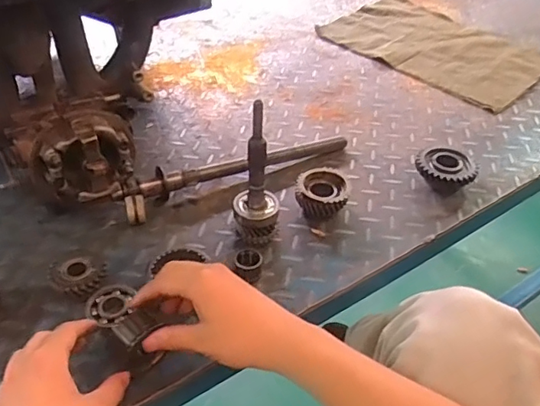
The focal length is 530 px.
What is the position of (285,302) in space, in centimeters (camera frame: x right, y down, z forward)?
(1.6, 10.4, 54.9)

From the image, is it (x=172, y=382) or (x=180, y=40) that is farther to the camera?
(x=180, y=40)

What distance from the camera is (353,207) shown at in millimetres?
668

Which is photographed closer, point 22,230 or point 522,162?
point 22,230

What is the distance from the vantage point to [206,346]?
42.5 cm

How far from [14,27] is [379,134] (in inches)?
19.72

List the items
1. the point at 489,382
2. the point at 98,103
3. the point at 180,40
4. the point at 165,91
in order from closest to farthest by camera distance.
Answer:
1. the point at 489,382
2. the point at 98,103
3. the point at 165,91
4. the point at 180,40

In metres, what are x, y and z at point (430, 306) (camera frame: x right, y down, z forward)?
(0.138, 0.088, 0.450)

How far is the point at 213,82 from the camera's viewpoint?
0.889 m

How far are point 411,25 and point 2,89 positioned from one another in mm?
792

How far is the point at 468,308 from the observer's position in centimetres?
44.0

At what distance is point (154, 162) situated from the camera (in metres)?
0.732

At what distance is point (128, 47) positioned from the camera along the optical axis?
0.673 meters

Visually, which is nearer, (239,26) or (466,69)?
(466,69)

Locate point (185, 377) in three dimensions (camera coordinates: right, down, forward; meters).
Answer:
(-0.077, 0.159, 0.479)

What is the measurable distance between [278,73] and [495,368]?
25.01 inches

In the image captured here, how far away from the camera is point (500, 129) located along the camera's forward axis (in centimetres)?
80.6

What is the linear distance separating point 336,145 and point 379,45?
0.346 m

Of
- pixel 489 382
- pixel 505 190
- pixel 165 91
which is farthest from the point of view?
pixel 165 91

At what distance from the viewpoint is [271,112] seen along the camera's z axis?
0.836 meters

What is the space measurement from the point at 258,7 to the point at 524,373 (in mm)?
918

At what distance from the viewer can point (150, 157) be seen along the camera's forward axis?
0.739 meters

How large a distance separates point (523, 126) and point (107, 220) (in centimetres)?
63.1
